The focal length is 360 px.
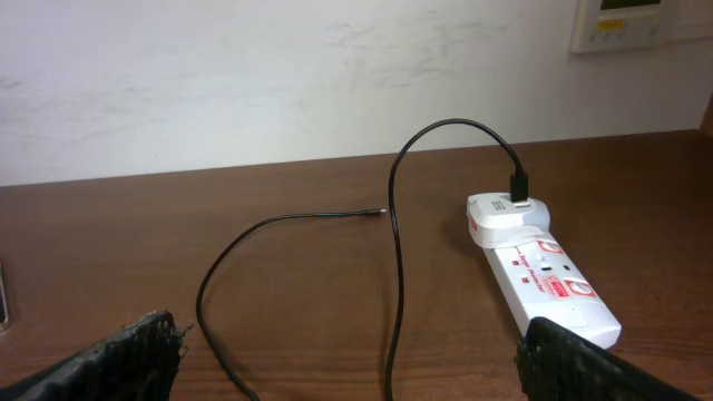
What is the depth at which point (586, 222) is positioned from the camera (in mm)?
409

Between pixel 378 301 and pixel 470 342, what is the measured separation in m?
0.09

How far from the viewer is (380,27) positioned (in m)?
0.52

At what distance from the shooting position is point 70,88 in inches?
22.25

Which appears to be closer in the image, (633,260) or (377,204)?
(633,260)

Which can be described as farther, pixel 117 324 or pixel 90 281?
pixel 90 281

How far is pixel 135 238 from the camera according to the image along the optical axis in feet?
1.52

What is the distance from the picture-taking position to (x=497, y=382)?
0.26 metres

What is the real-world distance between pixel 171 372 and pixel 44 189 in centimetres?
73.1

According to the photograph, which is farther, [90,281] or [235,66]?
[235,66]

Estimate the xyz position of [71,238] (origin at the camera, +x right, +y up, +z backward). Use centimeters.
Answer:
(-37.4, -5.3, -47.5)

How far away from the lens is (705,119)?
58.9 cm

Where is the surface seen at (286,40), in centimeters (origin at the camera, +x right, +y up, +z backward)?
(-9.8, 23.3, -53.0)

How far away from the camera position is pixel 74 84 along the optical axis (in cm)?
56.2

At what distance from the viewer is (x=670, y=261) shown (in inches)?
13.48

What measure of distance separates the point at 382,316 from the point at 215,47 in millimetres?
457

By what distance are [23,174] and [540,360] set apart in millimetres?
846

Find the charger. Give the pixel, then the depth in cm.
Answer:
(398, 256), 38.5 cm
